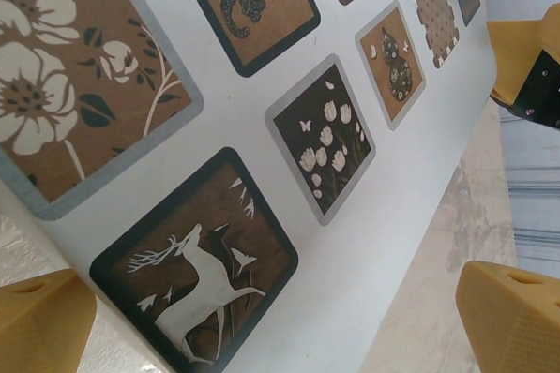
**Vertical offset of the deer tile at x=197, y=267 w.r.t. gripper axis, gripper frame.**
Up: 16 mm.

**If I'm looking through this camera, how far away is the deer tile at x=197, y=267?**
76 mm.

**left or right for the deer tile at x=197, y=267**
Left.

